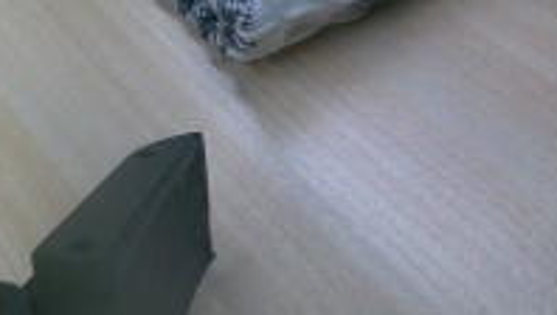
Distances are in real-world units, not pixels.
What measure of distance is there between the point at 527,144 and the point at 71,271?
0.083 meters

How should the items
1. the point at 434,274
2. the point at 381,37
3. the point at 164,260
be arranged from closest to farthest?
the point at 164,260
the point at 434,274
the point at 381,37

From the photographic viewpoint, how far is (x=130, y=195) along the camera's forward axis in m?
0.076

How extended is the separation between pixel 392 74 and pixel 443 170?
0.93 inches

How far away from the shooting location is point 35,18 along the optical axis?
0.485 feet

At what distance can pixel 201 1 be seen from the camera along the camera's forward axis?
0.131 metres

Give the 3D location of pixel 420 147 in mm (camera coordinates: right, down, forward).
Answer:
(27, -2, 115)

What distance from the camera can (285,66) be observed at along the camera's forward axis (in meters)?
0.129

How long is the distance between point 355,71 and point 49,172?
6.4cm

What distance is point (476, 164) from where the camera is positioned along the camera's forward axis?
111 millimetres

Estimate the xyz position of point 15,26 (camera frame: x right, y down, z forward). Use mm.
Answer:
(-59, -30, 148)

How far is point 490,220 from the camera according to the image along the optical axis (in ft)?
0.347

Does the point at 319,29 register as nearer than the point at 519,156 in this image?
No

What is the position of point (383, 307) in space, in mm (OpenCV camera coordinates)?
(18, 25, 103)

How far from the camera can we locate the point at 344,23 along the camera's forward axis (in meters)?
0.131

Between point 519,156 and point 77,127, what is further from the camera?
point 77,127

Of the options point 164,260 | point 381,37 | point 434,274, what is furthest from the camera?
point 381,37

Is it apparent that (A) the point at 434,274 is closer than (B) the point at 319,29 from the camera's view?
Yes

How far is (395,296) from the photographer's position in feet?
0.340

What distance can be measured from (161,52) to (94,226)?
0.241ft

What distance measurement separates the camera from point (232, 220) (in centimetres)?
11.6

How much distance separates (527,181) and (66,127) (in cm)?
9.3

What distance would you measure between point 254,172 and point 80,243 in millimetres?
54
